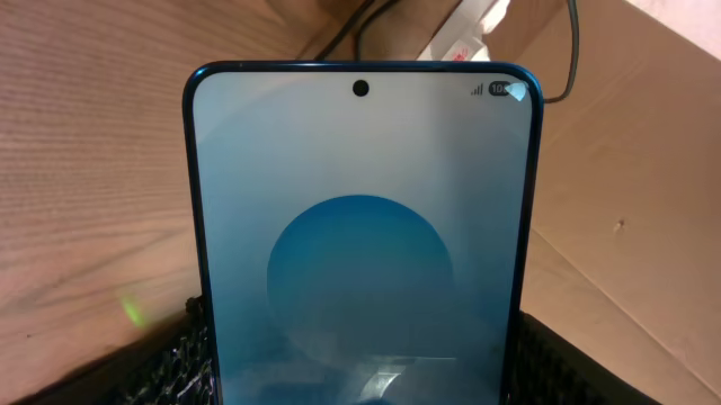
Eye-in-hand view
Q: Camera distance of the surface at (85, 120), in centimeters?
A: 16.6 cm
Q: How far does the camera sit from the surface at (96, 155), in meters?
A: 0.184 m
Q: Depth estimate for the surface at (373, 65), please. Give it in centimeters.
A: 7.4 cm
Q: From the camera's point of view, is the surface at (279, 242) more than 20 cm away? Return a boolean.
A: False
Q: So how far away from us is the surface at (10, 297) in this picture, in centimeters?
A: 21.3 cm
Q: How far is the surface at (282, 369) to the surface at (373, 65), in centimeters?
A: 7.4 cm
